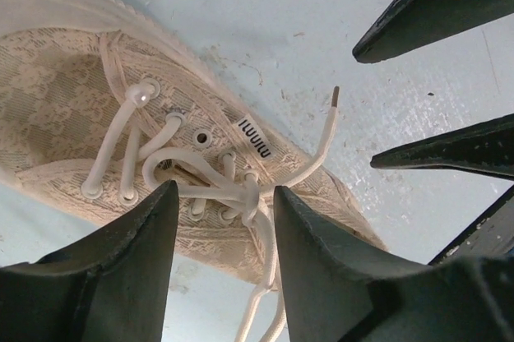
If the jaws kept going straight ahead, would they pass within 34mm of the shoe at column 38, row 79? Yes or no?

no

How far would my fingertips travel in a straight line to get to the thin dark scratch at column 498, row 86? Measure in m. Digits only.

0.265

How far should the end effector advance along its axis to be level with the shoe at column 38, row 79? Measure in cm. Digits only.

3.0

